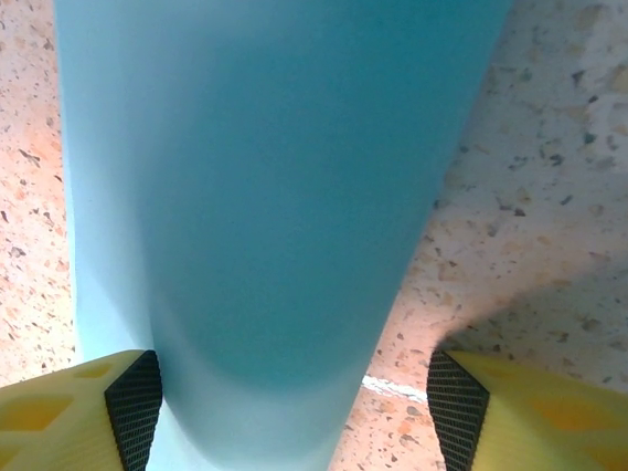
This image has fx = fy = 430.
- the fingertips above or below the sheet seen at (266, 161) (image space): below
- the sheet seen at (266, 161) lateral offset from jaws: 5 mm to the left
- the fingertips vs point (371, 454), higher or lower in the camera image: higher
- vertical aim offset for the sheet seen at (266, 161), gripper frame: 45 mm up
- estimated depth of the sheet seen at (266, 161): 80 mm
